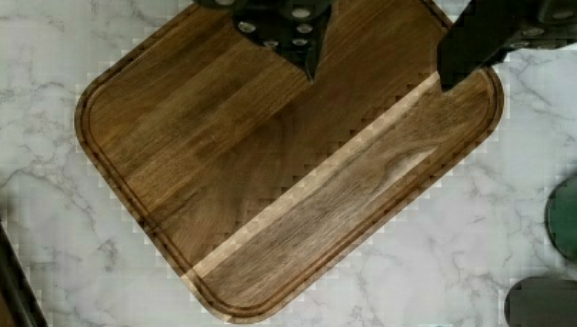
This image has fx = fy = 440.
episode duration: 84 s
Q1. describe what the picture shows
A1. A brown wooden board with rounded corners and a grooved edge lies on a white marbled surface, with black gripper fingers at the top and dark objects partly visible at the sides.

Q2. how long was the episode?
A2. 84 s

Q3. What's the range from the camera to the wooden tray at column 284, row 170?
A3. 46 centimetres

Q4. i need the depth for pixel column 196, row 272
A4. 45 centimetres

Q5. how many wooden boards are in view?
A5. There is one wooden board.

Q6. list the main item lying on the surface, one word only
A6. Board

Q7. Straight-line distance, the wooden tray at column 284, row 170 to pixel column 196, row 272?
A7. 14 centimetres

